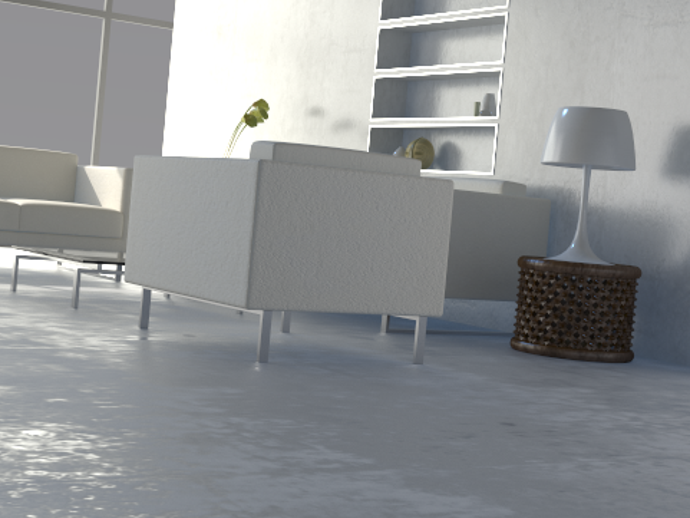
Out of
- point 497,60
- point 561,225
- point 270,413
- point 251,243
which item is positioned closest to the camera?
point 270,413

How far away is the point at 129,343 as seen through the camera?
3882 millimetres

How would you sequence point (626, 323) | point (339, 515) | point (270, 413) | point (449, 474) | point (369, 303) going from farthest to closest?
point (626, 323)
point (369, 303)
point (270, 413)
point (449, 474)
point (339, 515)

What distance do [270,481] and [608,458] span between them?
0.89 metres

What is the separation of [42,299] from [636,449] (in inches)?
114

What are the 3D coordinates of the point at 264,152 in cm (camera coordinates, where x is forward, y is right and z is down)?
(381, -24, -32)

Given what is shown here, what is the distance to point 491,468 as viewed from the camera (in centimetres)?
249

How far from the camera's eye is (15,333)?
3839 mm

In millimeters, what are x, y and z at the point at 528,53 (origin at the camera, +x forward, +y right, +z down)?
(5685, 801, -903)

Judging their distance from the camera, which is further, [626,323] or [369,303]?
[626,323]

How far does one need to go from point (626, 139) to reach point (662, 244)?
1.62 feet

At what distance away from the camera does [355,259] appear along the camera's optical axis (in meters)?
3.90

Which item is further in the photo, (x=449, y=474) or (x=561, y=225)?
(x=561, y=225)

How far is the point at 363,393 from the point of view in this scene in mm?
3318

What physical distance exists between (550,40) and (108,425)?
3601 mm

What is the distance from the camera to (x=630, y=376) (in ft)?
14.4

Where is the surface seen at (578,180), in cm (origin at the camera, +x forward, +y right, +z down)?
(543, 96, -33)

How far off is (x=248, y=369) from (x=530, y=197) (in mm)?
2210

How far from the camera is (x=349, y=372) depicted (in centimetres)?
373

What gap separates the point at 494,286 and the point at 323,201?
169 centimetres

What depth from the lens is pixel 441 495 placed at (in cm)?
219

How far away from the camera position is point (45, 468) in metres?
2.06

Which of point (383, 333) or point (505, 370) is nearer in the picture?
point (505, 370)
